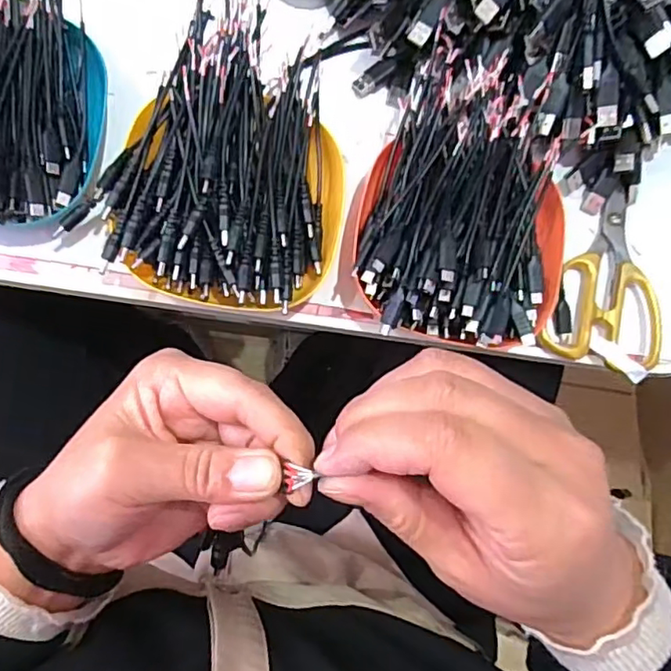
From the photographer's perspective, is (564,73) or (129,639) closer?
(129,639)

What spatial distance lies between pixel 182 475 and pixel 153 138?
0.230m

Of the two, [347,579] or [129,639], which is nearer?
[129,639]

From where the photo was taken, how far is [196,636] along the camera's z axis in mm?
253

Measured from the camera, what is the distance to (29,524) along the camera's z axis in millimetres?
222

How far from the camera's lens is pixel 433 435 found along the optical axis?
0.564ft

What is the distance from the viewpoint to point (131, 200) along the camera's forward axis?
0.340m

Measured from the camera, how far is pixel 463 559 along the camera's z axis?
201 mm

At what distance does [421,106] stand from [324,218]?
0.092 meters

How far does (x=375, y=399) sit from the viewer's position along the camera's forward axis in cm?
19.5

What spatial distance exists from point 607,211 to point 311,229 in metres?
0.225

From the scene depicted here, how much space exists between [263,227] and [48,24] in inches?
7.19

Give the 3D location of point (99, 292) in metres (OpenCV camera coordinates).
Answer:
(-0.152, -0.027, 0.366)

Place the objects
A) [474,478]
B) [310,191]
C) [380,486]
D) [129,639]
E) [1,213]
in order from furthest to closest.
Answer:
[310,191], [1,213], [129,639], [380,486], [474,478]

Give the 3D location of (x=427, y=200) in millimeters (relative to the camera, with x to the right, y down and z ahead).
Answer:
(55, -83, 385)

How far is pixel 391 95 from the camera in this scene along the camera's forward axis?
1.452 ft

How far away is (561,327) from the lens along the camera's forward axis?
434 mm

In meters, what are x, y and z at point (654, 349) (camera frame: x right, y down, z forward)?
(0.216, 0.012, 0.437)

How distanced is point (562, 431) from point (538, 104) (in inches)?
11.22

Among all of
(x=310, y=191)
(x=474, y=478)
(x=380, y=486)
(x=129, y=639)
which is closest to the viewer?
(x=474, y=478)

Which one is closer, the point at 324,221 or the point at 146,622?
the point at 146,622

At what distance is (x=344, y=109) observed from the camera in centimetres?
43.2

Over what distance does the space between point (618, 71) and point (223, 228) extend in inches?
10.72
